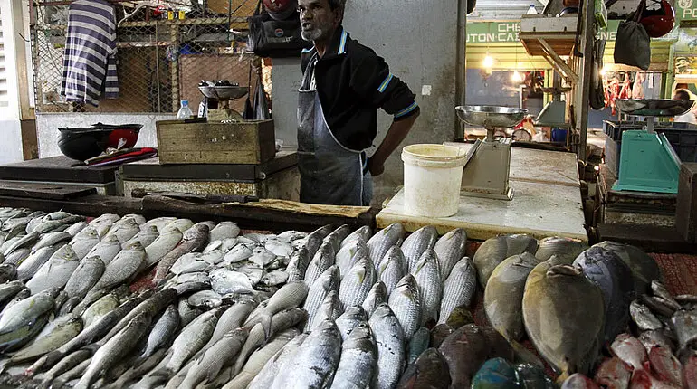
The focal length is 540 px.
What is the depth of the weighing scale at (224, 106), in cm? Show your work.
Edges: (198, 87), (248, 87)
Actual size ≈ 37.3 cm
Size in pixels = 248 − 198 = 50 px
Depth = focal length × actual size ÷ size in pixels = 540 × 37.3 ÷ 50 = 402.8 cm
